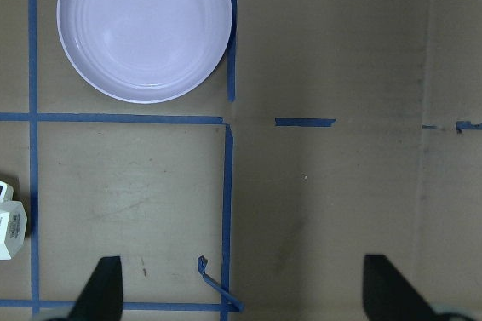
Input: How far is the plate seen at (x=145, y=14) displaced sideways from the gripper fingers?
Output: 3.8 inches left
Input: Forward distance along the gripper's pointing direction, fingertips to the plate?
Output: 13.0 inches
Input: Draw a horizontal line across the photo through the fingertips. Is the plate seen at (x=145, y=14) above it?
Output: yes
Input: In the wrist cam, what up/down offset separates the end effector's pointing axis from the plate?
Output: 5.7 inches up
